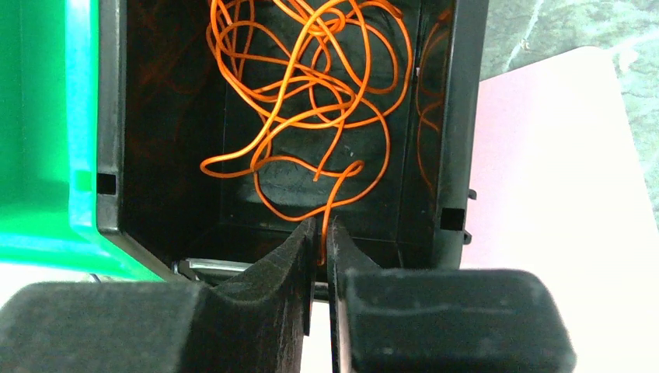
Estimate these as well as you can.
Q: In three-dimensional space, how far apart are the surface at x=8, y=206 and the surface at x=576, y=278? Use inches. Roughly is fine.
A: 12 inches
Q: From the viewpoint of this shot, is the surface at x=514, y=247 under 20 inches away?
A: Yes
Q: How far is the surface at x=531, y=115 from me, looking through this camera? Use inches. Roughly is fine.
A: 7 inches
